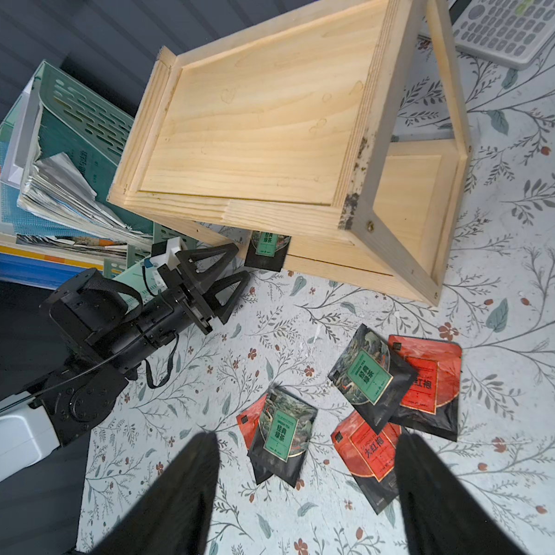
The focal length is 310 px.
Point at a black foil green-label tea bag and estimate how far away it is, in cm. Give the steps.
Position in the image: (373, 376)
Endpoints: (342, 352), (399, 404)
Size in pixels = sqrt((399 - 342)^2 + (404 - 352)^2) = 77 px
True size ≈ 8.8 cm
Distance from the camera = focal length * true size / size in pixels = 310 * 8.8 / 77 = 35.4 cm
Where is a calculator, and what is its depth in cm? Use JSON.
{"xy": [503, 31], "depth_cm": 37.3}
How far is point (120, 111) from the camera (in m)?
0.562
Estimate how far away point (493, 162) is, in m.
0.356
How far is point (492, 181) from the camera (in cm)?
35.2
